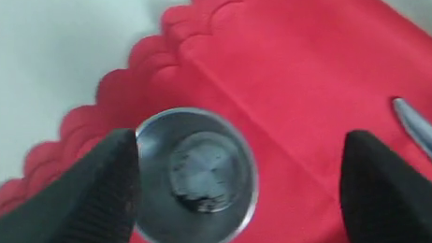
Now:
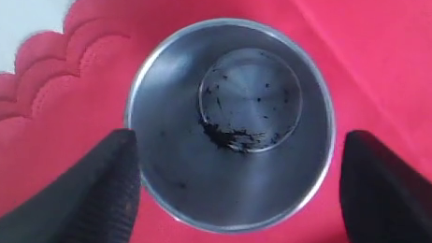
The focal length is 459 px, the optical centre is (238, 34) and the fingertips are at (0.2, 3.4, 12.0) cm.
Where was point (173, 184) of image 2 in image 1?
[158, 231]
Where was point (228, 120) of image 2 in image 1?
[194, 189]
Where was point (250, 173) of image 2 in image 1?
[213, 222]
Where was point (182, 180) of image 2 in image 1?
[164, 229]
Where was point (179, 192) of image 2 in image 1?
[162, 235]
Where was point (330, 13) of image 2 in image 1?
[253, 98]
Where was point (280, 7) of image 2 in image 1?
[217, 99]
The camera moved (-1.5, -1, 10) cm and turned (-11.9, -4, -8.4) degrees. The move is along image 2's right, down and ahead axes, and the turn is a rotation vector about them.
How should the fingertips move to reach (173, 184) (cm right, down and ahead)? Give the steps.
In image 1: (158, 231)
Lens distortion: small
With the camera's turn undone = (158, 231) rotated by (11.9, 4, 8.4) degrees = (175, 115)
Shift in y = 115 - 184 = -69 px
Pixels from centre = 115 - 34 = 81 px
Depth = (focal length * move down - pixels from centre * move ahead) / shift = (459 * (-1) - 81 * 10) / (-69) = (-459 - 810) / (-69) = -1269 / (-69) = 18.4 cm
Right of the camera = (x - centre x) * depth / focal length = (173 - 238) * 18.4 / 459 = -2.6 cm
Down from the camera = (y - centre y) * depth / focal length = (184 - 34) * 18.4 / 459 = 6.0 cm
From the fingertips = (right, down, depth) - fingertips = (-2.6, 6.0, 18.4) - (0.2, 3.4, 12.0) = (-2.8, 2.6, 6.4) cm
Is that point where the fingertips would close? no
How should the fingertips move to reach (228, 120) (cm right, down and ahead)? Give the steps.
In image 1: (194, 189)
Lens distortion: small
With the camera's turn undone = (194, 189) rotated by (11.9, 4, 8.4) degrees = (213, 83)
Shift in y = 83 - 120 = -37 px
Pixels from centre = 83 - 34 = 49 px
Depth = (focal length * move down - pixels from centre * move ahead) / shift = (459 * (-1) - 49 * 10) / (-37) = (-459 - 490) / (-37) = -949 / (-37) = 25.6 cm
Right of the camera = (x - centre x) * depth / focal length = (228 - 238) * 25.6 / 459 = -0.6 cm
Down from the camera = (y - centre y) * depth / focal length = (120 - 34) * 25.6 / 459 = 4.8 cm
From the fingertips = (right, down, depth) - fingertips = (-0.6, 4.8, 25.6) - (0.2, 3.4, 12.0) = (-0.8, 1.4, 13.6) cm
Is that point where the fingertips would close? no
